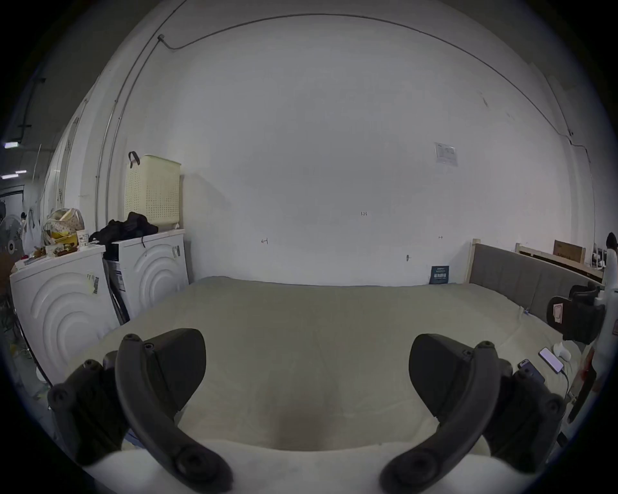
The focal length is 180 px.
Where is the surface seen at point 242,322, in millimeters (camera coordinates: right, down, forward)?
(-275, 306, 675)

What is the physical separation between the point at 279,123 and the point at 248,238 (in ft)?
2.706

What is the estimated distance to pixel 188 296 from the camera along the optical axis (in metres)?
0.837

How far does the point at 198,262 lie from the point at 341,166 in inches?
49.72

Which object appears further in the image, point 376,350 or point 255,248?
point 255,248

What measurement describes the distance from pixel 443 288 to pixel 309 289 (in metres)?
0.926

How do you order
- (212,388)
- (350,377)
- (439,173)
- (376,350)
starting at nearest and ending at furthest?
(212,388)
(350,377)
(376,350)
(439,173)

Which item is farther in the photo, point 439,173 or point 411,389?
point 439,173

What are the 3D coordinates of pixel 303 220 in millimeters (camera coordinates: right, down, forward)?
(-39, -175, 1154)

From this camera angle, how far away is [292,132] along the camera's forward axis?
1060 millimetres

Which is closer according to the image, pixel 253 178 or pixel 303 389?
pixel 303 389

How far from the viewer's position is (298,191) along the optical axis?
1.126 metres

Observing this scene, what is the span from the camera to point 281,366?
1.503 feet

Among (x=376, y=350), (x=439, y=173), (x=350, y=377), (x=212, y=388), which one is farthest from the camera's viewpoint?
(x=439, y=173)

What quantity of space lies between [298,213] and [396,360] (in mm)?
957

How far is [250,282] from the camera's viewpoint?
113.7cm

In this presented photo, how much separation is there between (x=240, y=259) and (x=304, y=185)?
0.667 meters

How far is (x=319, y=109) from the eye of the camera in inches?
40.03

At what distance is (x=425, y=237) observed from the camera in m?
1.114

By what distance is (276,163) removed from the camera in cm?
110.4

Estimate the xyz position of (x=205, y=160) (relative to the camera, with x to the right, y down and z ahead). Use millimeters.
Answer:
(-777, -653, 1129)

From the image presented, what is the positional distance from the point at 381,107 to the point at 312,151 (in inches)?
24.54

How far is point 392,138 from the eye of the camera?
3.334 feet
